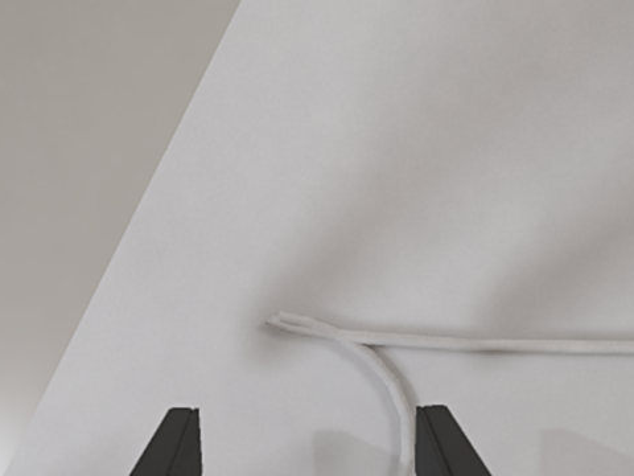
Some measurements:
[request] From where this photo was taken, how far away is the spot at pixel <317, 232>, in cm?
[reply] 14.2
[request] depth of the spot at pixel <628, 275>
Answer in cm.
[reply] 14.7
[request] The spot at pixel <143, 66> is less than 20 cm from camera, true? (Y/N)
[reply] Y.
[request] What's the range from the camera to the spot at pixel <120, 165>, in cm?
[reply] 13.7
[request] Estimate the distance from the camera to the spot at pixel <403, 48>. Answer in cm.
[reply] 13.4
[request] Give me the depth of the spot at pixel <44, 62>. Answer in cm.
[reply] 13.2
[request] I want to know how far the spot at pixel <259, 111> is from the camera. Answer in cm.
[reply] 13.6
